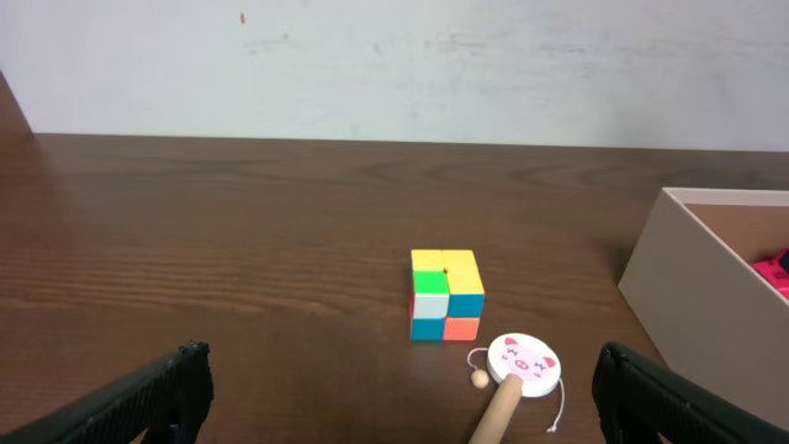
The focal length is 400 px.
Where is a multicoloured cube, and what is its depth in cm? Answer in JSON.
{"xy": [448, 295], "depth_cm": 27.9}
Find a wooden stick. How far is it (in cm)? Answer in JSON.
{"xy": [494, 421], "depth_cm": 24.2}
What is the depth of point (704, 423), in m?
0.064
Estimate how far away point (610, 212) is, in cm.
46.7
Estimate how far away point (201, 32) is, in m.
0.534
